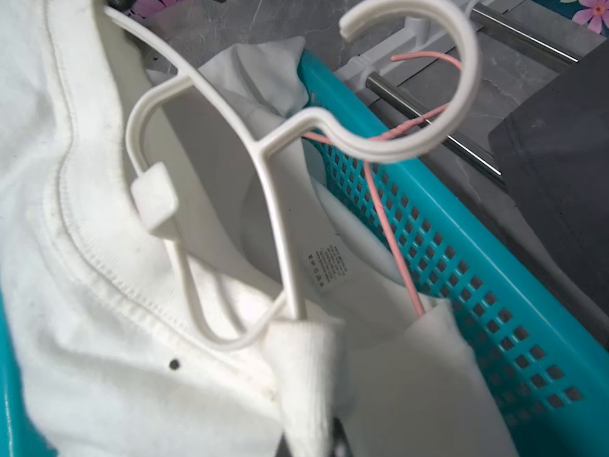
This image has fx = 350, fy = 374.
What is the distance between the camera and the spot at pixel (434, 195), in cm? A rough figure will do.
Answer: about 21 cm
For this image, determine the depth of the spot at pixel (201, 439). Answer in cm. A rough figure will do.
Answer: about 10 cm
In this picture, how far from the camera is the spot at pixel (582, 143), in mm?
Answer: about 259 mm
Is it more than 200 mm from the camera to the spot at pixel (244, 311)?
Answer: no
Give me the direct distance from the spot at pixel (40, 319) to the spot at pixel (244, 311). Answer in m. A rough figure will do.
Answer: about 0.07 m
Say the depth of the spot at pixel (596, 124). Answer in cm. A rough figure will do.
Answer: about 26 cm
